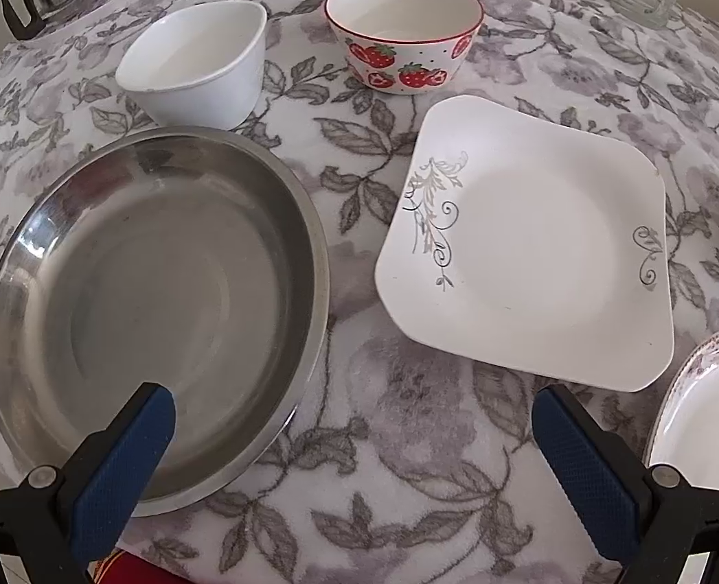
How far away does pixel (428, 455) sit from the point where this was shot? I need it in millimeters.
195 mm
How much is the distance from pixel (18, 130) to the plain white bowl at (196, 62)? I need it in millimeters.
224 mm
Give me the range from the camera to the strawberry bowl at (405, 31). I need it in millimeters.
305 mm
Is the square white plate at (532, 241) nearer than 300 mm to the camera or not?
yes
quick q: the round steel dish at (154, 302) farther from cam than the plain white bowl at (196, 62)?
no
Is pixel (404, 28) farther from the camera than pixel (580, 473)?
yes
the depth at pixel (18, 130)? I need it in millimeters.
312 mm
